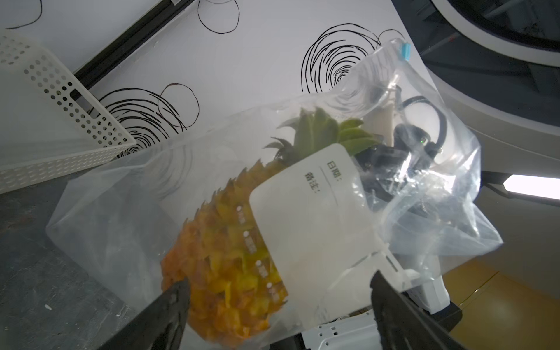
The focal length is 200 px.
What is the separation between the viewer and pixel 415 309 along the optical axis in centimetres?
7.1

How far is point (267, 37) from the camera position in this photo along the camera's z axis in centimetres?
59.9

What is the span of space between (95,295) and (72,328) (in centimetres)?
4.7

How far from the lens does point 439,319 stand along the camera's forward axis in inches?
18.04

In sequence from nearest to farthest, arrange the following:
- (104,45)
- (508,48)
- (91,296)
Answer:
(91,296) → (104,45) → (508,48)

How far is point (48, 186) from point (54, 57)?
298 millimetres

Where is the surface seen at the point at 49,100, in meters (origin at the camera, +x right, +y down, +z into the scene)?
(-0.512, -0.161, 0.436)

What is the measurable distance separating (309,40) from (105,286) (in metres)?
0.740

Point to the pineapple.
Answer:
(224,267)

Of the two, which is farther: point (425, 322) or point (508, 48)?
point (508, 48)

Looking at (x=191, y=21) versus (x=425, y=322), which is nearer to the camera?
(x=425, y=322)

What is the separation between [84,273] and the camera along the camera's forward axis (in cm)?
29.2

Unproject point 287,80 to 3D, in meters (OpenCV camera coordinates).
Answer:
(0.030, -0.286, 0.622)

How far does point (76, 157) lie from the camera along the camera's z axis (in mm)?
326

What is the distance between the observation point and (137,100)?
1.884ft

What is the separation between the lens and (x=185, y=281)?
0.093m

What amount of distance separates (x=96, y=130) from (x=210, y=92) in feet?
0.973

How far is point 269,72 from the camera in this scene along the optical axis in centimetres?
61.2
